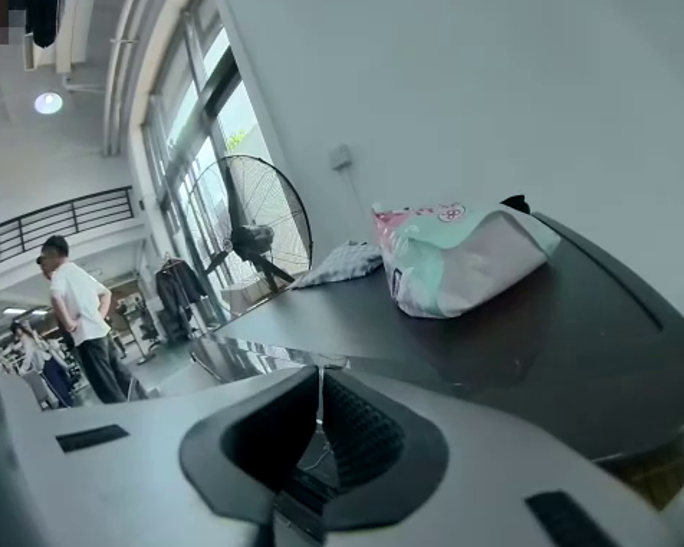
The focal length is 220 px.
The photo places pixel (x=137, y=121) at a depth of 2738 mm.
Pixel (x=495, y=206) appears at a camera distance of 130 mm.
In this image, the depth of pixel (x=161, y=319) is roughly 3312 mm.
Checking pixel (x=338, y=358) against pixel (x=490, y=95), the farther from the camera turns out to be pixel (x=490, y=95).
The distance of pixel (x=161, y=319) from pixel (x=495, y=206) is about 4823 mm.
